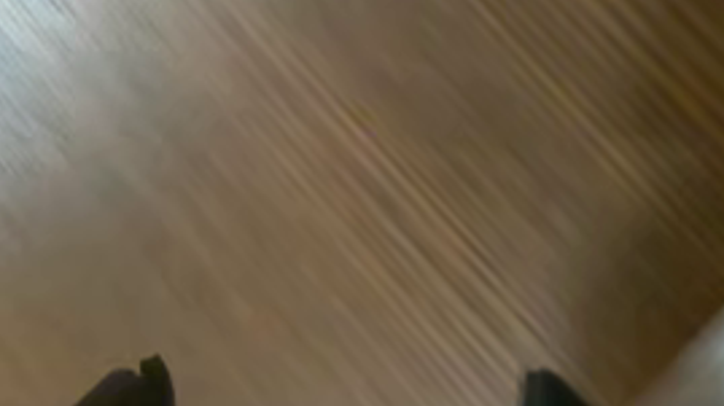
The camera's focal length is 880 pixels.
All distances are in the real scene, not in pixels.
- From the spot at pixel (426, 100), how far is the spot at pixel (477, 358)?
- Approx. 0.041 m.
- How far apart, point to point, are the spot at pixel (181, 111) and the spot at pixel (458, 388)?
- Approx. 0.066 m.
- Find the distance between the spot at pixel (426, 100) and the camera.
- Approx. 0.130 m.
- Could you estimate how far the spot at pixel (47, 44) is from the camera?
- Approx. 0.161 m.
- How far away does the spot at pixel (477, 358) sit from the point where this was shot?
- Approx. 0.140 m.
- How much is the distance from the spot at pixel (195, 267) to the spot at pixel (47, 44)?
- Approx. 0.051 m.
